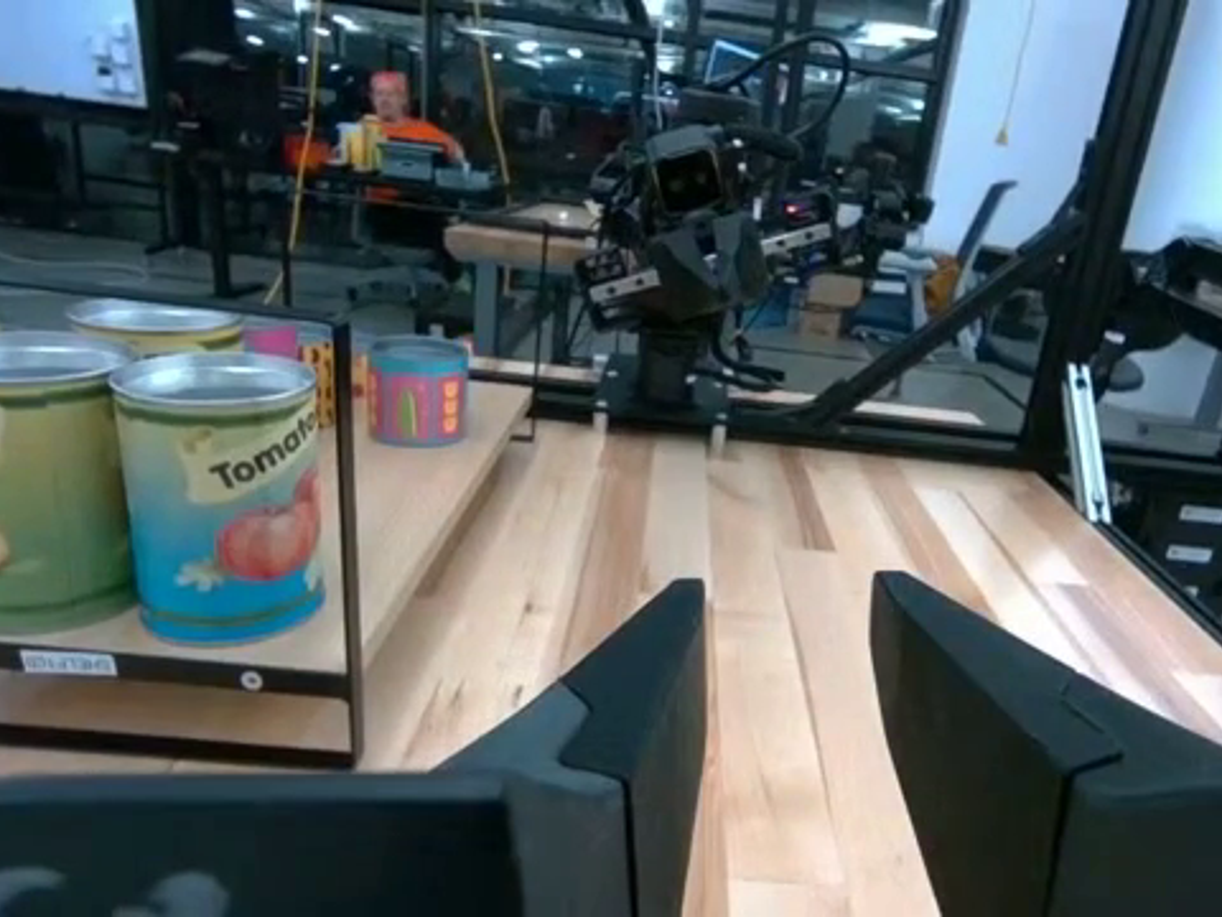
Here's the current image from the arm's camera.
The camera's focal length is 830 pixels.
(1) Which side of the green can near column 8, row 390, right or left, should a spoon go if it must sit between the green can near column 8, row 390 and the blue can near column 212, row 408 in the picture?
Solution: right
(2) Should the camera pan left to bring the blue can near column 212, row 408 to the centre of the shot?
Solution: yes
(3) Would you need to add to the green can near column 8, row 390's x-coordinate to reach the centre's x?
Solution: yes
